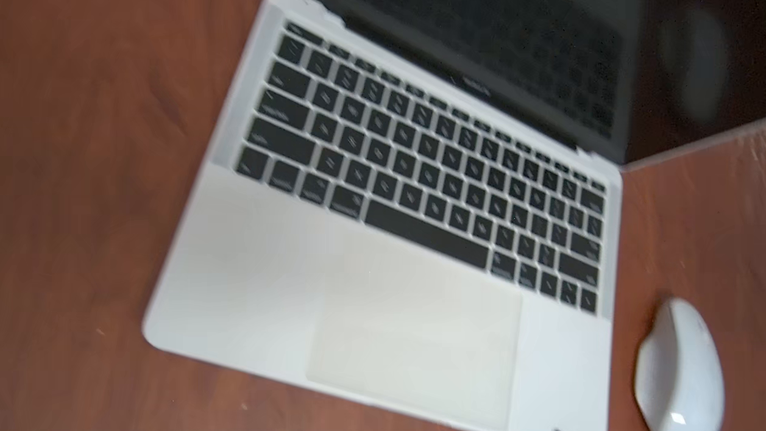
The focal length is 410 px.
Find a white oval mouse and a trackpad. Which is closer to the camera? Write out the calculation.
White oval mouse: at (678, 366), depth ≈ 30.9 cm
Trackpad: at (418, 322), depth ≈ 25.6 cm
Comparison: 25.6 < 30.9
Answer: trackpad
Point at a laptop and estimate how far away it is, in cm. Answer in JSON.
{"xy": [390, 264], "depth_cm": 25.5}
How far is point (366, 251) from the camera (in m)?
0.250
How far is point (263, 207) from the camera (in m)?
0.232
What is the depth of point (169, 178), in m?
0.222
